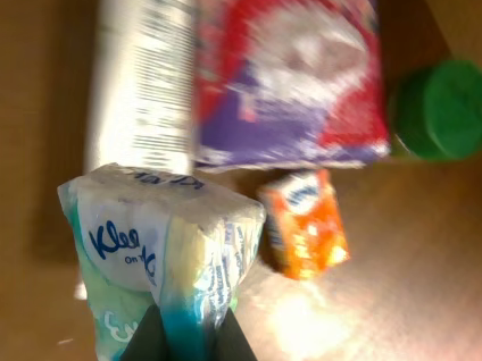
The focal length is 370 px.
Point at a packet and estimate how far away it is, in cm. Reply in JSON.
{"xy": [308, 242], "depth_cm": 27.6}
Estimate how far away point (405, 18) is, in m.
0.340
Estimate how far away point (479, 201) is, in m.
0.385
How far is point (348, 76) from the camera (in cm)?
23.2
